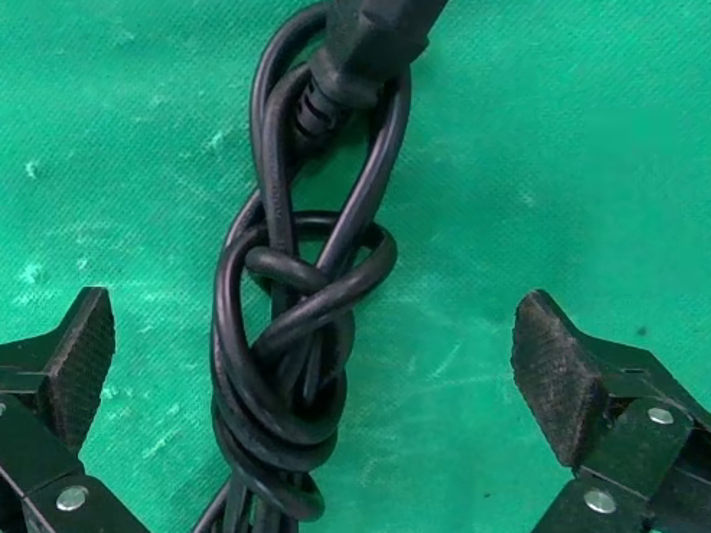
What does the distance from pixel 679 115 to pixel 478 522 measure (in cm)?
13.7

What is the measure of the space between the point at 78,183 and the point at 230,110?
0.05 meters

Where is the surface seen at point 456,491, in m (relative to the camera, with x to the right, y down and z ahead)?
(0.032, 0.074, 0.208)

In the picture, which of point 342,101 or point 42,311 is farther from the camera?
point 42,311

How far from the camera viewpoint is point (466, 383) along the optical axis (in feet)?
0.66

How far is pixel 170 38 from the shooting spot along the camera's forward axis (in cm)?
17.2

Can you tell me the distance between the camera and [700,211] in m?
0.19

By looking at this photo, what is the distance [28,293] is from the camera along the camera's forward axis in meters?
0.19

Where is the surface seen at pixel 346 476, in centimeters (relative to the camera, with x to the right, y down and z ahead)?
(-0.3, 6.9, 20.5)

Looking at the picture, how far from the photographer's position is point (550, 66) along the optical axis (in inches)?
6.98

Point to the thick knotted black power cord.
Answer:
[299, 342]

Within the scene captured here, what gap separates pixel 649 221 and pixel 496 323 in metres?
0.05

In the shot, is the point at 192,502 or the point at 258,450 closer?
the point at 258,450

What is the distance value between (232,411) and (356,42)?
91 mm

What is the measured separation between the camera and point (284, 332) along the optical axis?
148 millimetres

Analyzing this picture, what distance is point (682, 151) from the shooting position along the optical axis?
18.5 centimetres

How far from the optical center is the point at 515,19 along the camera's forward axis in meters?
0.17
